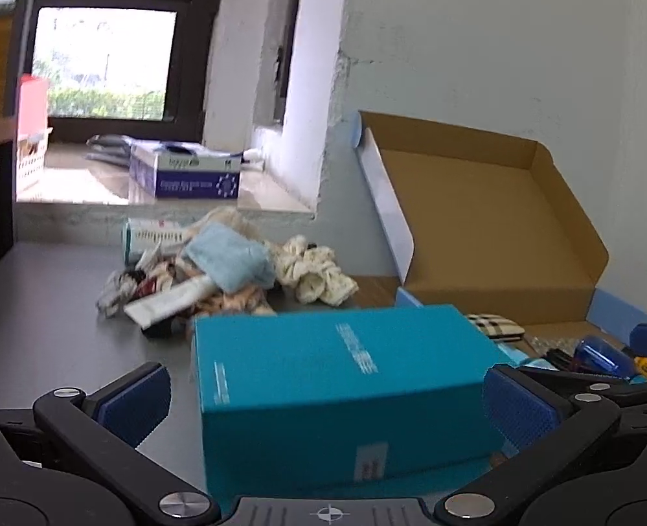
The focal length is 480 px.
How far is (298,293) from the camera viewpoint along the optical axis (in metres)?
0.486

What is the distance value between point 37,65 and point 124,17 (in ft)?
1.038

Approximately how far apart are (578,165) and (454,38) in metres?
0.336

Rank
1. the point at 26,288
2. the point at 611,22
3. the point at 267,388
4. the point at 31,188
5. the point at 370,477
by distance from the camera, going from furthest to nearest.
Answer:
the point at 611,22 > the point at 31,188 > the point at 26,288 > the point at 370,477 > the point at 267,388

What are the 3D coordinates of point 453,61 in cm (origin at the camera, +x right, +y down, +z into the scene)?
(19.2, -29.7, 65.6)

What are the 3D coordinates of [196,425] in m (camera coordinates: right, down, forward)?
(-0.080, 0.102, 0.288)

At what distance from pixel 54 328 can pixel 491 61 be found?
68.3 centimetres

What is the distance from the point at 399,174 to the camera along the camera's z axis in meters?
0.634

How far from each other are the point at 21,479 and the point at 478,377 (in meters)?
0.214

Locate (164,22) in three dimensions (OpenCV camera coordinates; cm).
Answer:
(-48.9, -73.3, 130.2)

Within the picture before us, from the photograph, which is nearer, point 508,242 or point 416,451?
point 416,451

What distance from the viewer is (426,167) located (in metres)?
0.664

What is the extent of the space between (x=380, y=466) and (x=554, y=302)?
17.93 inches

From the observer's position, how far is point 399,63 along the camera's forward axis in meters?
0.638

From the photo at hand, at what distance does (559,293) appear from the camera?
23.18 inches

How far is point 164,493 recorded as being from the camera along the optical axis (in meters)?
0.065

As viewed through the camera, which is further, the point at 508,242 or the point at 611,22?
the point at 611,22

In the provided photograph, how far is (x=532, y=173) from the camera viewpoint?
0.738 meters

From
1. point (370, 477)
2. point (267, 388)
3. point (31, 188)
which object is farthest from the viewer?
point (31, 188)

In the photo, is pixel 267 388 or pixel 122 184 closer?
pixel 267 388

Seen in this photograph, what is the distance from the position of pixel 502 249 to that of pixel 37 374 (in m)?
0.539

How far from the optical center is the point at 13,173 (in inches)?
19.74

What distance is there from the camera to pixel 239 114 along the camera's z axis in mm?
1332
